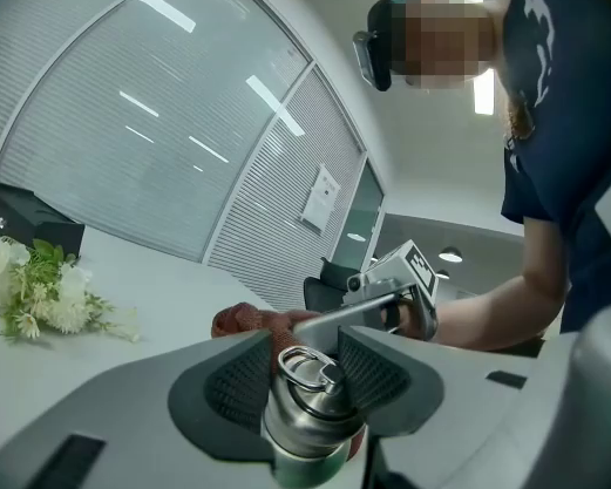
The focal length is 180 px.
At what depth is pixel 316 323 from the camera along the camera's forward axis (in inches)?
4.76

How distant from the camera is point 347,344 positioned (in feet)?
0.290

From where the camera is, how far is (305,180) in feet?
3.998

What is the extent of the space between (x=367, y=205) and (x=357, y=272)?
1346mm

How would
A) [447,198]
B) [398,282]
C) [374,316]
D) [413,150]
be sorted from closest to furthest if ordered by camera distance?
1. [374,316]
2. [398,282]
3. [447,198]
4. [413,150]

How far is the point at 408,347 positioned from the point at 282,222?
3.669 ft

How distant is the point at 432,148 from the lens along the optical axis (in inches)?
93.79

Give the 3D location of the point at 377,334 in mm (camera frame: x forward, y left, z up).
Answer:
(80, -36, -45)

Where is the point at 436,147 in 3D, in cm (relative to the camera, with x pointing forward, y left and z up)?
(233.8, -218.8, 162.5)

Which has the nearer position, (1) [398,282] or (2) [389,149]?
(1) [398,282]

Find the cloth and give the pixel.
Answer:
(253, 323)

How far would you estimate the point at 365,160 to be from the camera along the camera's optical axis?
1.764 metres

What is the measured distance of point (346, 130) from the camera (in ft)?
4.845

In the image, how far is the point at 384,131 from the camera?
2039 millimetres

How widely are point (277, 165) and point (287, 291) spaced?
34.98 inches

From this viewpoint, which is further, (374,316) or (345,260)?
(345,260)

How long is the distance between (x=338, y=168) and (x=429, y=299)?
1.521 metres

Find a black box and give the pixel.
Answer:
[29,219]

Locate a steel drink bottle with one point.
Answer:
(306, 411)

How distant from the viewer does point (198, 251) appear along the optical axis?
2.597ft
